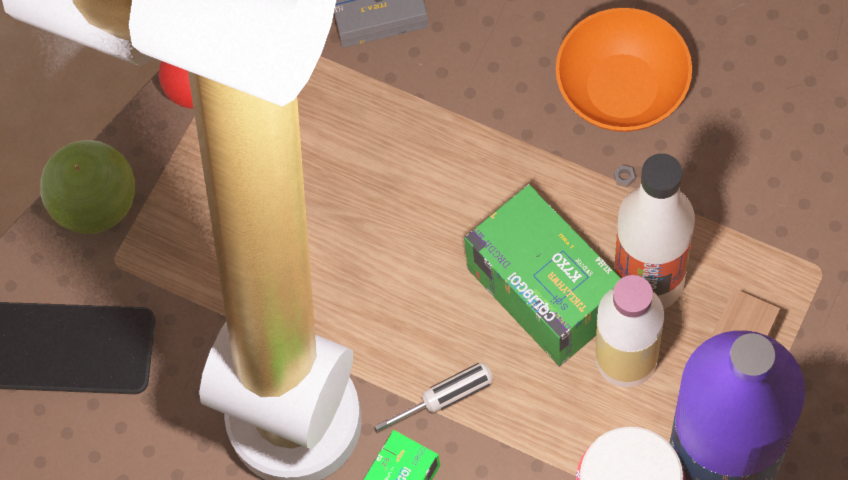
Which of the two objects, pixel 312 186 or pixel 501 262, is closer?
pixel 501 262

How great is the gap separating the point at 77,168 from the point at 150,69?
61.4 cm

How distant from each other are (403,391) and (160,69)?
1.170 ft

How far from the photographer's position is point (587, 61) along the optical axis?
1818 mm

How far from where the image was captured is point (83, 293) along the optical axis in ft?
5.829

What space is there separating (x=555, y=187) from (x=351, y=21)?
23.5 centimetres

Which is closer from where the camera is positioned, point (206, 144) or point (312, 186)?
point (206, 144)

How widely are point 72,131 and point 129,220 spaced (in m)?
0.500

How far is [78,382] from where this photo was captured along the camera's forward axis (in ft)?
5.705

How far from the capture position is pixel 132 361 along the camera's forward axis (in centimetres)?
174.3

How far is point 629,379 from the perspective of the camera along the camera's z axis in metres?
1.696

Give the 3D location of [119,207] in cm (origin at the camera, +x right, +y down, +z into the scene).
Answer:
(-25.9, -2.8, 175.3)

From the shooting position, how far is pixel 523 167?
179.4 cm

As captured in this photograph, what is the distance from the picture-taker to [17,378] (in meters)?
1.743

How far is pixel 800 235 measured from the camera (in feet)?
5.762

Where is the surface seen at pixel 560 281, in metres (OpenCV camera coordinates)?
(0.111, 0.034, 1.672)

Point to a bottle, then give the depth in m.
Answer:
(629,332), 1.603 m

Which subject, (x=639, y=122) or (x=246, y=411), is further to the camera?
(x=639, y=122)
